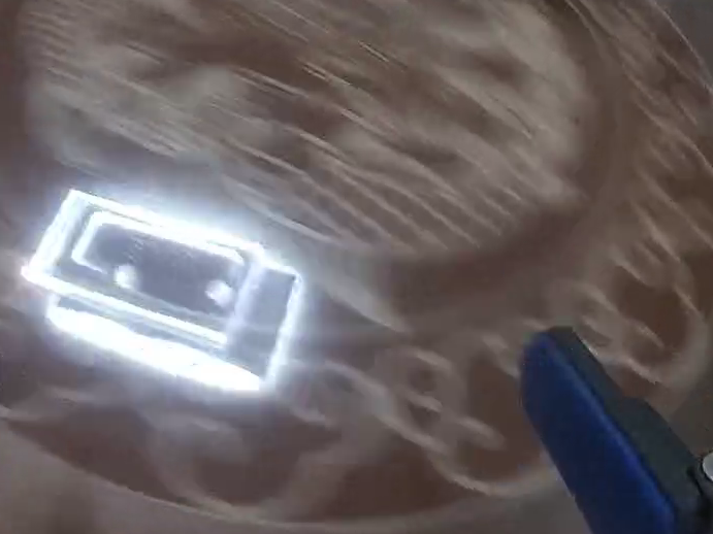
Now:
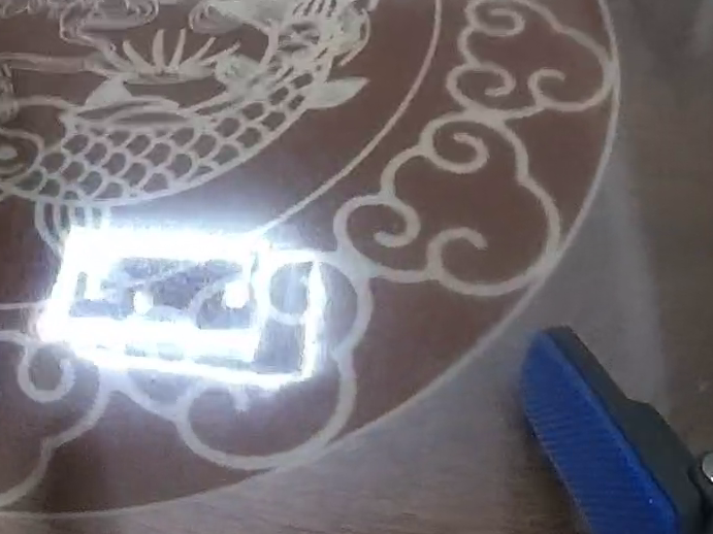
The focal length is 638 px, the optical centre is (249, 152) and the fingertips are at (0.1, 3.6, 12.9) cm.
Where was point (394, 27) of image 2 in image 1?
[592, 138]
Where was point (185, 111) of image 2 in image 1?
[427, 172]
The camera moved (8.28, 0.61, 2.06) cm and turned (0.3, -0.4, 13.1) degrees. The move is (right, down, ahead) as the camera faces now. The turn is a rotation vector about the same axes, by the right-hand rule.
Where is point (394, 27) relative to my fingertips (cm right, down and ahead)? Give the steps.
Same point in image 1: (592, 138)
Lens distortion: too large to triangulate
Depth ≈ 20.0 cm
Right of the camera ≈ 4.7 cm
Down from the camera ≈ -4.0 cm
Offset = (right, down, depth) - fingertips = (4.7, -4.0, 20.0) - (0.1, 3.6, 12.9) = (4.6, -7.6, 7.1) cm
Between the fingers? no
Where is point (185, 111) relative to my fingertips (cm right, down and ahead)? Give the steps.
Same point in image 1: (427, 172)
Lens distortion: small
Without the rotation = (427, 172) rotated by (-0.3, 0.4, -13.1) degrees = (432, 134)
Disparity in x = 432 - 185 = 247 px
Pixels from centre = 432 - 249 = 183 px
Depth = (focal length × move right - pixels from centre × move ahead) / disparity = (638 × 8.28 - 183 × 2.06) / 247 = (5282.64 - 376.98) / 247 = 4905.66 / 247 = 19.9 cm
Right of the camera = (x - centre x) × depth / focal length = (185 - 249) × 19.9 / 638 = -2.0 cm
Down from the camera = (y - centre y) × depth / focal length = (111 - 152) × 19.9 / 638 = -1.3 cm
Offset = (right, down, depth) - fingertips = (-2.0, -1.3, 19.9) - (0.1, 3.6, 12.9) = (-2.1, -4.9, 7.0) cm
Between the fingers? no
